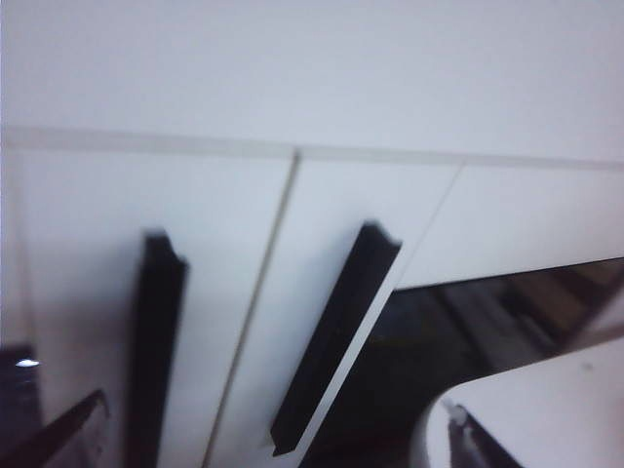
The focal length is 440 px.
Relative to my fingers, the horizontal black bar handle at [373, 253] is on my right.
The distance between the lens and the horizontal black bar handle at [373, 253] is one hundred sixty-six millimetres.
